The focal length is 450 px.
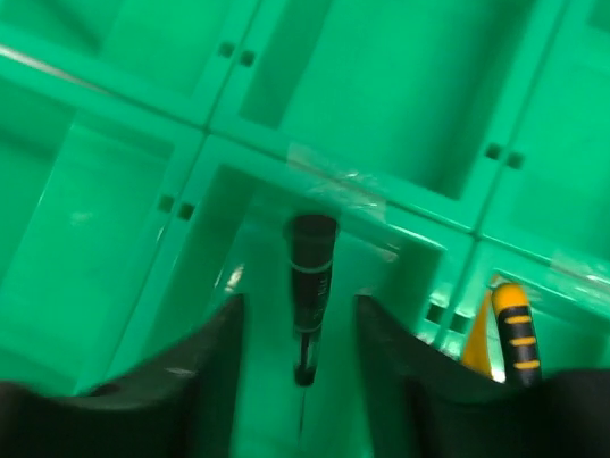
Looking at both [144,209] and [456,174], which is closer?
[456,174]

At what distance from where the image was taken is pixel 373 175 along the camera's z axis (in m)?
0.184

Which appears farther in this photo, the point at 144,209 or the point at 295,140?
the point at 144,209

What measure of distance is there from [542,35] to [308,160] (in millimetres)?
109

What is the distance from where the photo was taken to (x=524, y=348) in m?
0.178

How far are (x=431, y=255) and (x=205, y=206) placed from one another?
9.9cm

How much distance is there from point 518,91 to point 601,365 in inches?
6.15

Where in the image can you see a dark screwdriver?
(309, 265)

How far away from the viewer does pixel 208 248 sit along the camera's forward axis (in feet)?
0.722

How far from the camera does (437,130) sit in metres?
0.257

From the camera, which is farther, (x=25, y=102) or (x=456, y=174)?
(x=25, y=102)

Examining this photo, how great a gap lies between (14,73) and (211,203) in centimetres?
10.9

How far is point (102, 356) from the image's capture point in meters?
0.189

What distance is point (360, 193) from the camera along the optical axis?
0.610 ft

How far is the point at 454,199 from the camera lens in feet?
0.616

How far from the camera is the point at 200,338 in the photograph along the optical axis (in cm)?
10.5

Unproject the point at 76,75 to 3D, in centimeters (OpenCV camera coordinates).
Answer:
(-10.5, -7.0, 20.4)

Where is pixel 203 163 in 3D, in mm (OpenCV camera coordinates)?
(-44, -29, 194)
